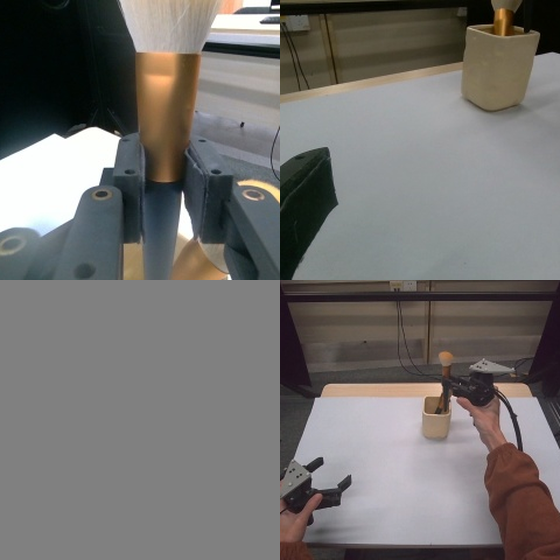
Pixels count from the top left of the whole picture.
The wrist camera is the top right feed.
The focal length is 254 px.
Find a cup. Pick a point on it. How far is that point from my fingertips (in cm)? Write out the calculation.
Where the fingertips would meet: at (447, 157), depth: about 11.4 cm
Cup: at (499, 66), depth: about 33.5 cm
Ahead = object depth - fingertip depth = 33.5 - 11.4 = 22.1 cm
Right of the fingertips: about 8.8 cm
Down from the fingertips: about -10.5 cm
Distance = sqrt(ahead^2 + right^2 + down^2) = sqrt(22.1^2 + 8.8^2 + (-10.5)^2) = 26.0 cm
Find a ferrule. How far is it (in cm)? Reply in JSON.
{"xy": [502, 20], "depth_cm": 36.6}
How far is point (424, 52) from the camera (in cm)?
177.3
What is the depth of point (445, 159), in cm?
28.3
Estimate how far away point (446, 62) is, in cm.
192.5
